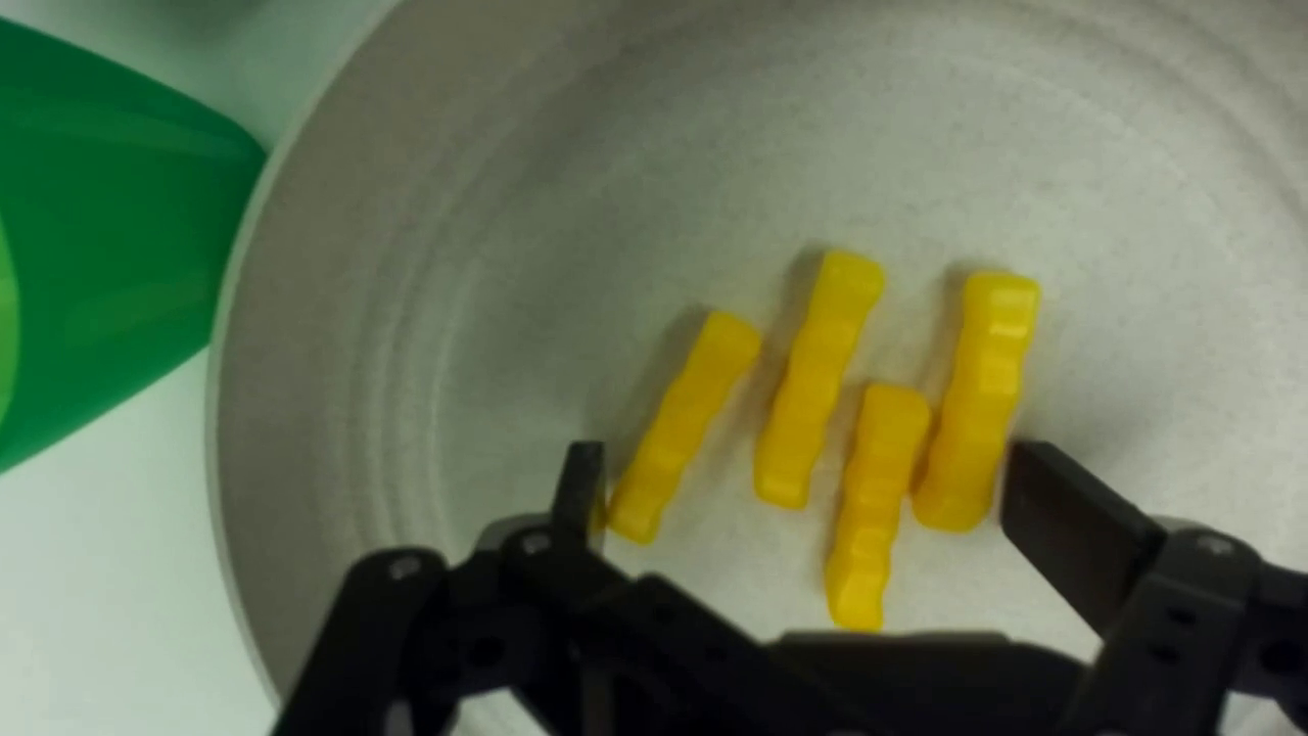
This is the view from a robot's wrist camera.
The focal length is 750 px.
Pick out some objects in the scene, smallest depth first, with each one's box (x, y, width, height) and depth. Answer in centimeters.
- green cup: [0, 20, 266, 450], 11.0 cm
- gray plate: [213, 0, 1095, 692], 15.4 cm

